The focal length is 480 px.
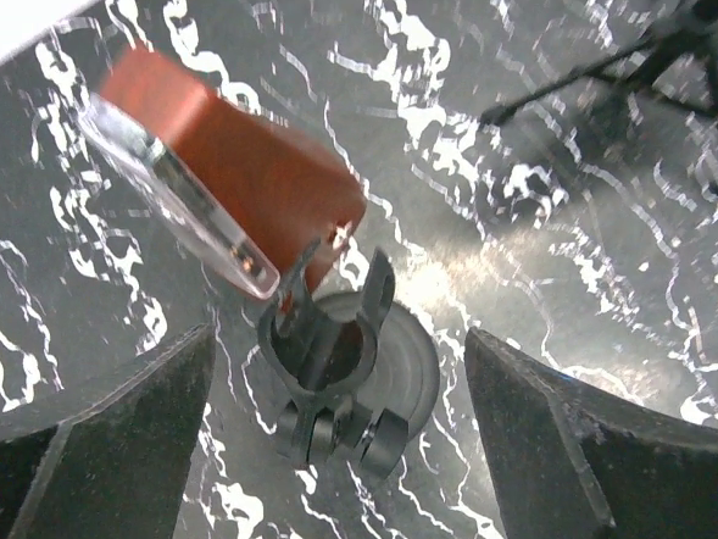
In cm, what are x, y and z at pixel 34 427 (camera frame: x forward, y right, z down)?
(6.9, -4.9, 2.4)

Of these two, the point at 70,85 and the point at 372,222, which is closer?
the point at 372,222

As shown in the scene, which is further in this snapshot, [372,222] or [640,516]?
[372,222]

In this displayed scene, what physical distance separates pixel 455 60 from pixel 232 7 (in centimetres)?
18.3

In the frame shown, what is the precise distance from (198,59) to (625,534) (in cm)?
40.7

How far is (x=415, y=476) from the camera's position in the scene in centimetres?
32.2

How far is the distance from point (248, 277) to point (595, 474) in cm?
21.0

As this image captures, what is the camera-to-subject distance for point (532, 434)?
0.10 meters

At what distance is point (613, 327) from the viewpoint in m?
0.33

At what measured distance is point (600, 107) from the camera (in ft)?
1.13

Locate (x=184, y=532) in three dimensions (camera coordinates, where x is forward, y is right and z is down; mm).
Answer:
(329, -124, 187)

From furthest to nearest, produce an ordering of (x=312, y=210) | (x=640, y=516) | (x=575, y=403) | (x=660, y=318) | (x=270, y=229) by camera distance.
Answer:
(x=660, y=318) → (x=312, y=210) → (x=270, y=229) → (x=575, y=403) → (x=640, y=516)

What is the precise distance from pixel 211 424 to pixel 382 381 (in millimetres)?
127

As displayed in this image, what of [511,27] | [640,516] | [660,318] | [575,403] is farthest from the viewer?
[511,27]

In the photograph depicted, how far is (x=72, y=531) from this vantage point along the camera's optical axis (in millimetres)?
72

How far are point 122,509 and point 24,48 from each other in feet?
1.48

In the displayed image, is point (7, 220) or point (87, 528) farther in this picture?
point (7, 220)

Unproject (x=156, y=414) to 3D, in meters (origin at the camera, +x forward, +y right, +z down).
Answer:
(0.104, -0.045, 0.032)

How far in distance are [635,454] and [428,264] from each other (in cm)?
27.8

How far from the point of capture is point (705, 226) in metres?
0.33

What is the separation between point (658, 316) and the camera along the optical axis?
323 mm

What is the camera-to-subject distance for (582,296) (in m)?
0.33

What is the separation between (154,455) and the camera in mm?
103
